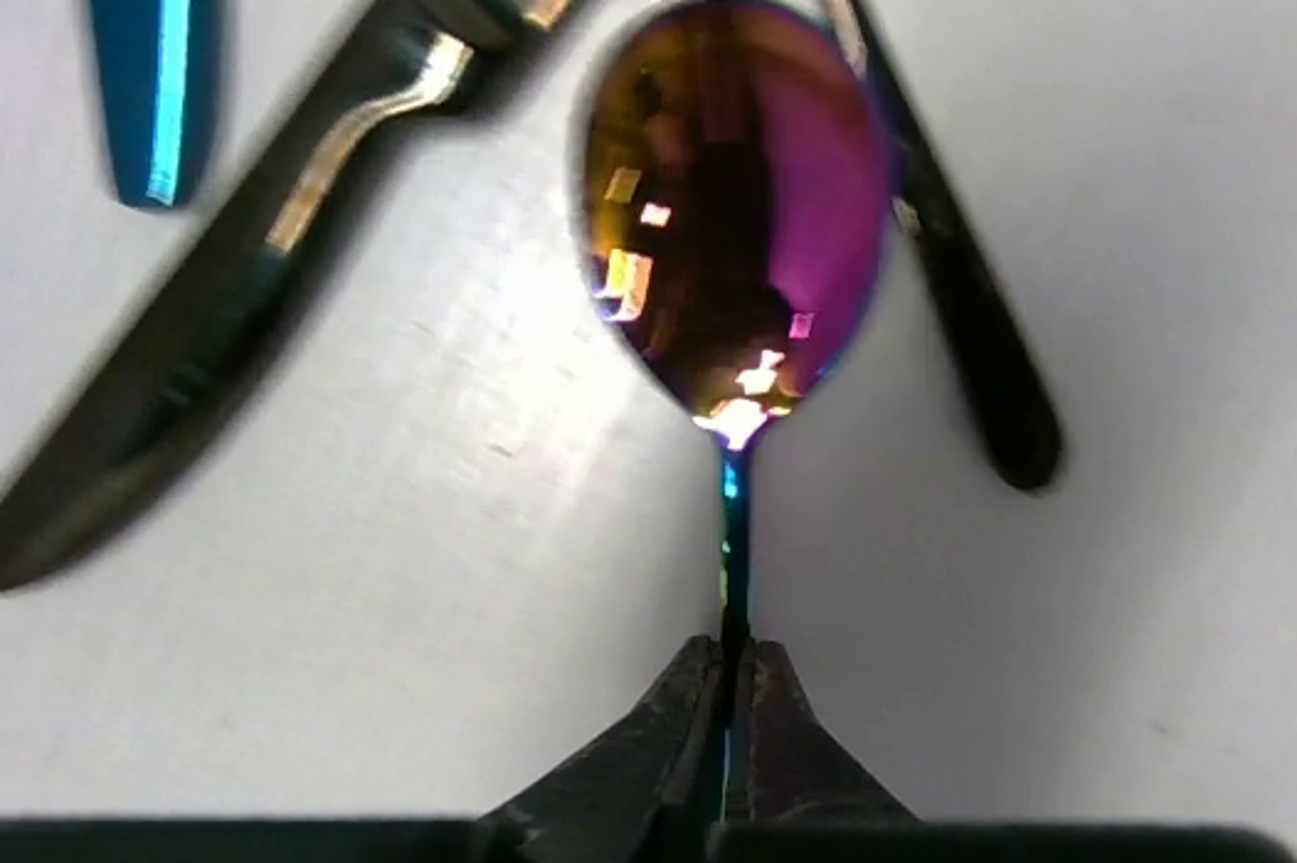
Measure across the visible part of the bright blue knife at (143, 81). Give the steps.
Physical size ≈ 1.4 cm
Edges: (99, 81), (218, 81)
Size in pixels = 218 − 99 = 119 px
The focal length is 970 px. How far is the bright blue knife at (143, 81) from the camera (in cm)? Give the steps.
Distance from the camera = focal length × physical size / size in pixels = 970 × 1.4 / 119 = 11.4 cm
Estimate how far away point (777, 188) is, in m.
0.115
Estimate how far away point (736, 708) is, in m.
0.113
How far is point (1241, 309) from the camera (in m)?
0.135
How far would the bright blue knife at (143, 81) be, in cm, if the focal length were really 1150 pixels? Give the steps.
Distance from the camera = focal length × physical size / size in pixels = 1150 × 1.4 / 119 = 13.5 cm
